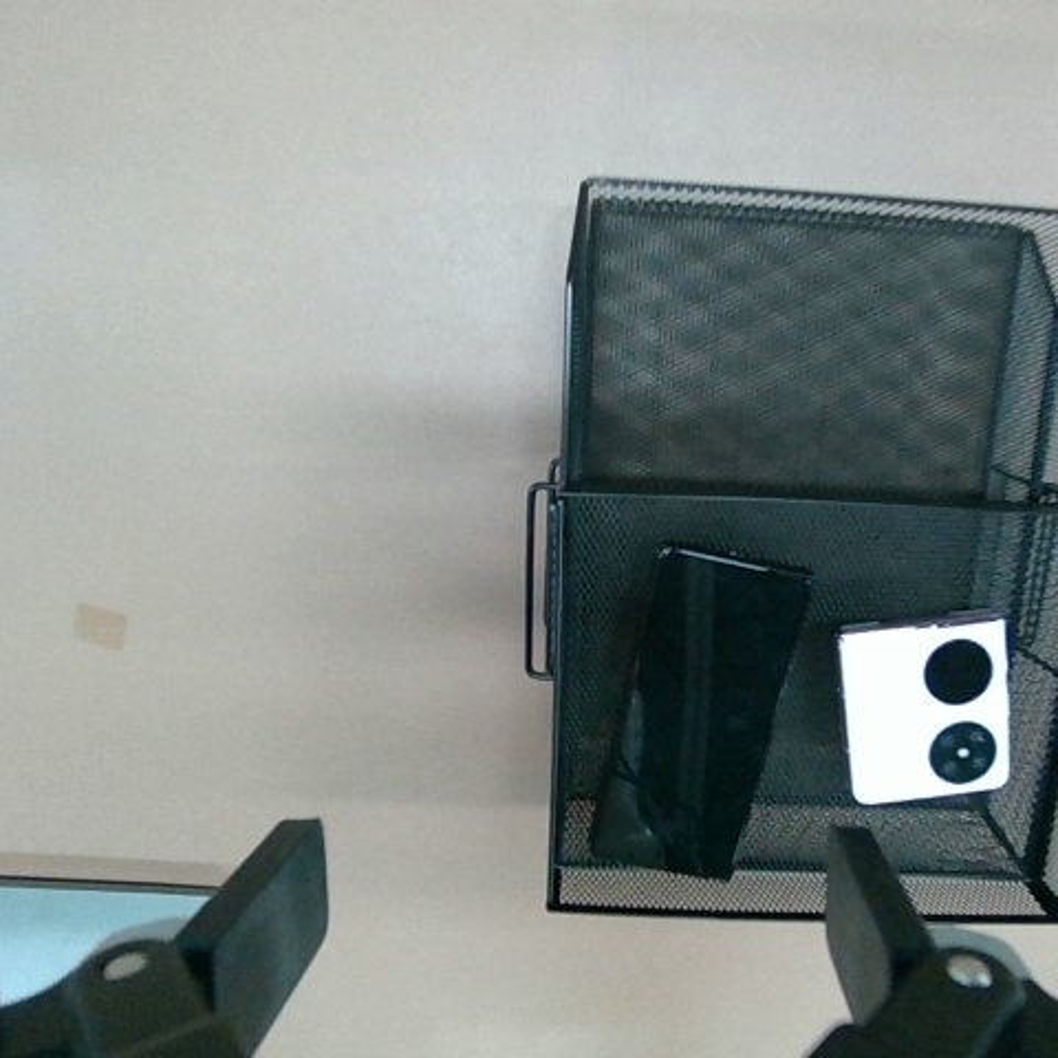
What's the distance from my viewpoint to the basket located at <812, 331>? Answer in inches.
19.1 in
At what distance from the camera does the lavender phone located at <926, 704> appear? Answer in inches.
15.2 in
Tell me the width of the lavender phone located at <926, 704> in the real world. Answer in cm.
7.7 cm
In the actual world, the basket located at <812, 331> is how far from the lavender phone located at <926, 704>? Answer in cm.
21.8 cm
